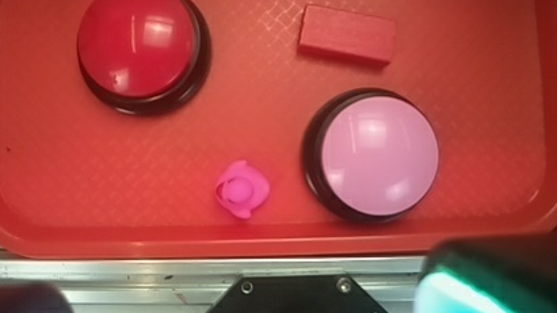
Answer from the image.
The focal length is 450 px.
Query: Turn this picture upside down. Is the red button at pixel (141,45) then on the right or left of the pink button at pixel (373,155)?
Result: Right
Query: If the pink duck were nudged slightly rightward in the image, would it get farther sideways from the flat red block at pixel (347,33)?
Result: No
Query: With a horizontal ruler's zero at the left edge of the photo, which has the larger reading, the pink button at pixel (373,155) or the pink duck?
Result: The pink button
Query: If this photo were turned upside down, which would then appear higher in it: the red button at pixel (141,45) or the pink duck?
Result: The pink duck
